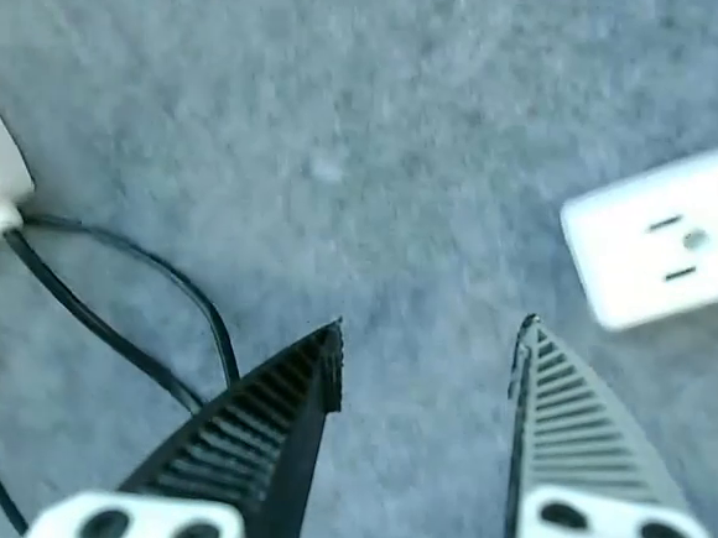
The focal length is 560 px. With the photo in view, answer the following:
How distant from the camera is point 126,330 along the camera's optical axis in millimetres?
198

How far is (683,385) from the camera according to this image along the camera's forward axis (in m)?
0.153

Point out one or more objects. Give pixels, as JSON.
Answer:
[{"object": "socket", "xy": [674, 231]}]

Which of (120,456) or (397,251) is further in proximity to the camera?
(120,456)

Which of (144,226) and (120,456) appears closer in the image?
(144,226)

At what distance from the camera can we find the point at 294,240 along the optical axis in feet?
0.565

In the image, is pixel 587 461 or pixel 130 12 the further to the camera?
pixel 130 12

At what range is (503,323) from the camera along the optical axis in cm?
16.2

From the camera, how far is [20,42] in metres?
0.176

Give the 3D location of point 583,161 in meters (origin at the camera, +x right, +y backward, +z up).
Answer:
(0.058, -0.144, 0.028)

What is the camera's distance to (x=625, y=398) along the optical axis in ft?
0.522

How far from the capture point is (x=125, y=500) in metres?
0.077

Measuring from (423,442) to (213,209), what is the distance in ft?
0.328

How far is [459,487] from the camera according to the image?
18.2 centimetres

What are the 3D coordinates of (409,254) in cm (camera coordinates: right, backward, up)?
(1.5, -16.4, 0.4)

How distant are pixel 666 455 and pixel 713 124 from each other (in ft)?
0.303

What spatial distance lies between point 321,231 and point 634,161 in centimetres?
8.7

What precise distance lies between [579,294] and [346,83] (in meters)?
0.087
